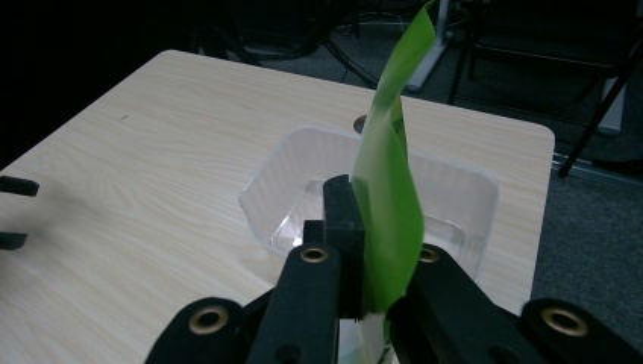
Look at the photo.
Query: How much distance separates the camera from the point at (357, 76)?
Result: It's 65.4 in away.
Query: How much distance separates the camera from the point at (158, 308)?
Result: It's 14.9 in away.
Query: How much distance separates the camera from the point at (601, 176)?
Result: It's 43.7 in away.
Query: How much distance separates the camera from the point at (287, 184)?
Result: It's 16.4 in away.
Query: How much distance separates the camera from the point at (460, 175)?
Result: It's 13.2 in away.
